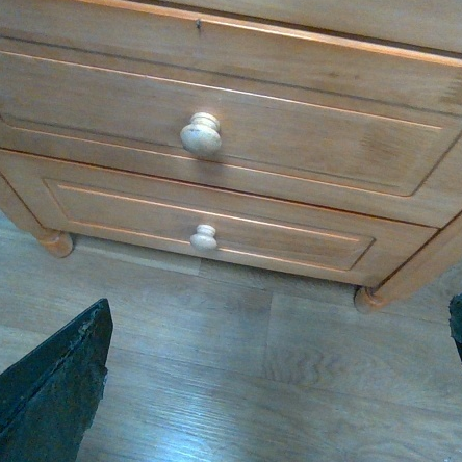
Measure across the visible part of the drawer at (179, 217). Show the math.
Physical size ≈ 36.9 cm
Opposite edges: (12, 186), (405, 259)
Size in the image = √((405 - 12)² + (259 - 186)²) = 400 px
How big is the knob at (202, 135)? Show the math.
Physical size ≈ 2.5 cm
Opposite edges: (190, 151), (216, 118)
Size in the image = √((216 - 190)² + (151 - 118)²) = 42 px
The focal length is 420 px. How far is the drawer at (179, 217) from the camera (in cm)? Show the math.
Depth = focal length · physical size / size in the image = 420 · 36.9 / 400 = 38.7 cm
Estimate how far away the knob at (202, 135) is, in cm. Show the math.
Depth = focal length · physical size / size in the image = 420 · 2.5 / 42 = 25.0 cm
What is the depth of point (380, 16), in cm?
17.7
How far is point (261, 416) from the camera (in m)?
0.48
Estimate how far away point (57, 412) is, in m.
0.07
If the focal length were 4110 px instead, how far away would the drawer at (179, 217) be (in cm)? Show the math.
Depth = focal length · physical size / size in the image = 4110 · 36.9 / 400 = 379.1 cm
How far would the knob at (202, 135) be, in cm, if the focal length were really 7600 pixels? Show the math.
Depth = focal length · physical size / size in the image = 7600 · 2.5 / 42 = 452.4 cm
